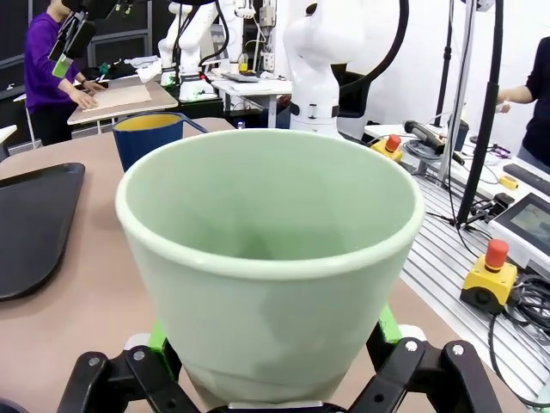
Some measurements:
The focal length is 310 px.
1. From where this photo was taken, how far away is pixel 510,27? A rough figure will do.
54 in
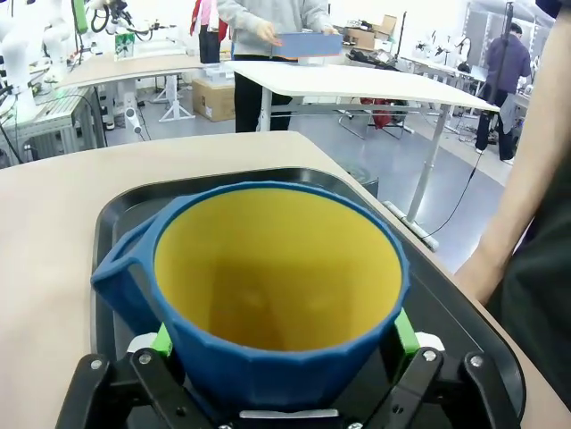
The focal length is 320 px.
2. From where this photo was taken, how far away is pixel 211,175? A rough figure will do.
14 in
